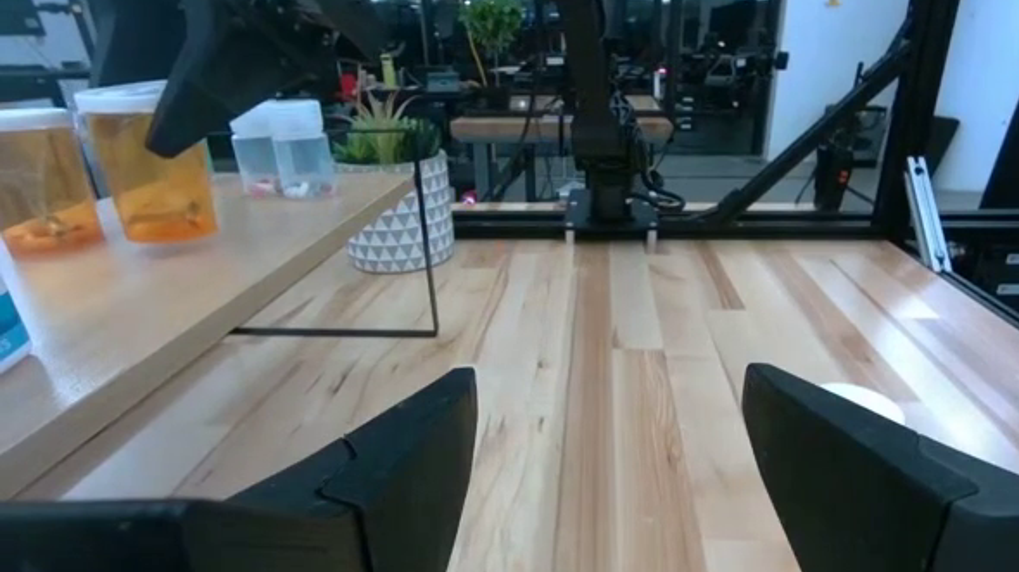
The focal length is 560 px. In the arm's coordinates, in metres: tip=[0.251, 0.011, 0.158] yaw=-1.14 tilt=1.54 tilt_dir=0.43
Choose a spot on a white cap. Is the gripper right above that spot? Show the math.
White cap: at (113, 99)
Spot straight below the gripper: below the image
Error right in the image ≈ -0.209 m
Error up in the image ≈ 0.166 m
Image right, in the arm's axes = (cos(yaw), sin(yaw)) = (cos(-1.14), sin(-1.14)) = (0.418, -0.909)
Image up, in the arm's axes = (-sin(yaw), cos(yaw)) = (0.909, 0.418)
Move = error right * image right + error up * image up = -0.209 * (0.418, -0.909) + 0.166 * (0.909, 0.418) = (0.064, 0.259) m
New position = tip + move = (0.251, 0.011) + (0.064, 0.259) = (0.315, 0.270) m
Length of the move = sqrt(0.064^2 + 0.259^2) = 0.267 m
Lined up (within 0.02 m)? 0.267 >= 0.02, so no
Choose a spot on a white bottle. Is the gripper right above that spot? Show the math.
White bottle: at (301, 142)
Spot straight below the gripper: below the image
Error right in the image ≈ -0.178 m
Error up in the image ≈ 0.279 m
Image right, in the arm's axes = (cos(yaw), sin(yaw)) = (cos(-1.14), sin(-1.14)) = (0.418, -0.909)
Image up, in the arm's axes = (-sin(yaw), cos(yaw)) = (0.909, 0.418)
Move = error right * image right + error up * image up = -0.178 * (0.418, -0.909) + 0.279 * (0.909, 0.418) = (0.179, 0.278) m
New position = tip + move = (0.251, 0.011) + (0.179, 0.278) = (0.430, 0.289) m
Length of the move = sqrt(0.179^2 + 0.278^2) = 0.331 m
Lined up (within 0.02 m)? 0.331 >= 0.02, so no
